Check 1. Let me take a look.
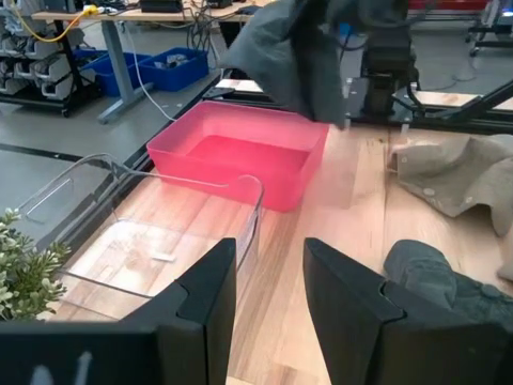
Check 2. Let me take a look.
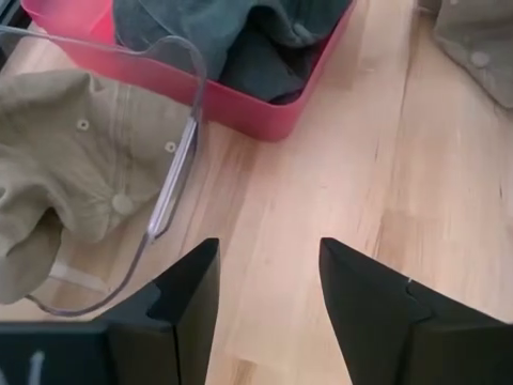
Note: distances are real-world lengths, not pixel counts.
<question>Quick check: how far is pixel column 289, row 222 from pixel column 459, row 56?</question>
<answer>0.22 meters.</answer>
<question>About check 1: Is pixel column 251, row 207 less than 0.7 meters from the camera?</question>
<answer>Yes.</answer>
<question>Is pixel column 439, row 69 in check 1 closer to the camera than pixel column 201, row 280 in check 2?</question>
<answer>No.</answer>
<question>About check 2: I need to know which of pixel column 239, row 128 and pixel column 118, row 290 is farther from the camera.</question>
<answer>Pixel column 239, row 128.</answer>
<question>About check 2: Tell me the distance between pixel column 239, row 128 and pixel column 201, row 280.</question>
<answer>0.24 meters.</answer>
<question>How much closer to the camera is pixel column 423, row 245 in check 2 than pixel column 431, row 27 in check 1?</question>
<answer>3.67 meters.</answer>
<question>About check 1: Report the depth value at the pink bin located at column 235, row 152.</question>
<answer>0.64 meters.</answer>
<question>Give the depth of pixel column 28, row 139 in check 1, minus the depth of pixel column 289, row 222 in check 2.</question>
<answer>2.25 meters.</answer>
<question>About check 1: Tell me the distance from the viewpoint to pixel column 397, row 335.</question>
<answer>0.06 meters.</answer>
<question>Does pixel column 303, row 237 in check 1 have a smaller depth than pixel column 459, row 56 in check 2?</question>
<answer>No.</answer>
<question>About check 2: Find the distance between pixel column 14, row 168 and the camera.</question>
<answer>0.17 meters.</answer>
